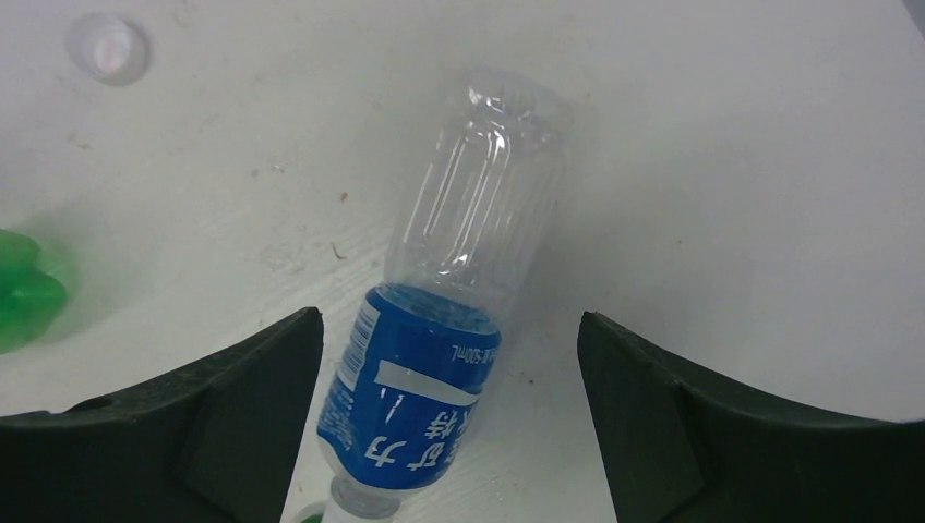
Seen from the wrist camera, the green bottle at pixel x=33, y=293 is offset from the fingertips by nineteen centimetres to the left.
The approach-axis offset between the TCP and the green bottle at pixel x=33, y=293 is four centimetres.
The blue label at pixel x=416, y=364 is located three centimetres from the end effector's fingertips.
